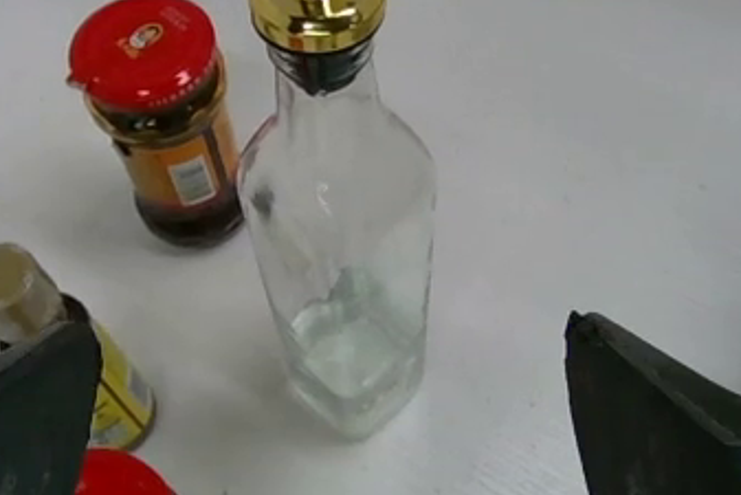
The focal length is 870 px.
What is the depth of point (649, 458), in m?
0.108
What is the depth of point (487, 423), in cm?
42.3
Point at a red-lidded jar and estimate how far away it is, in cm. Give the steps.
Position in the image: (144, 58)
Opposite edges: (117, 147), (226, 89)
Size in pixels = √((226 - 117)² + (147 - 89)²) = 123 px
Physical size ≈ 5.6 cm
Depth = focal length · physical size / size in pixels = 870 · 5.6 / 123 = 39.6 cm
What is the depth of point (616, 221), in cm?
48.2
